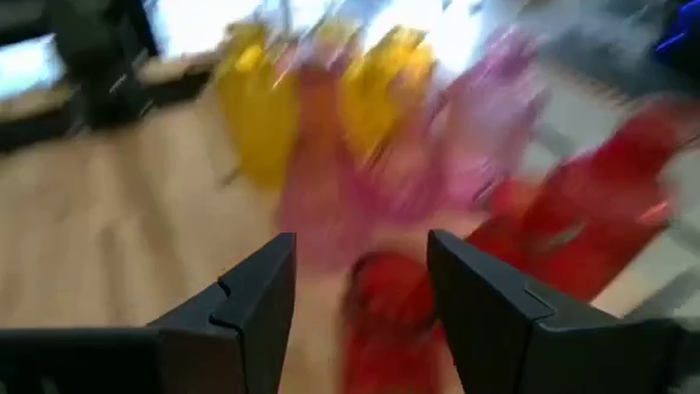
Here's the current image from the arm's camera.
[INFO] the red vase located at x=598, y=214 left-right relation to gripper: Right
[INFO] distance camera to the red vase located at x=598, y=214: 18.1 cm
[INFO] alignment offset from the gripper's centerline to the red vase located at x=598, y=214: 11.7 cm to the right, then 2.3 cm down
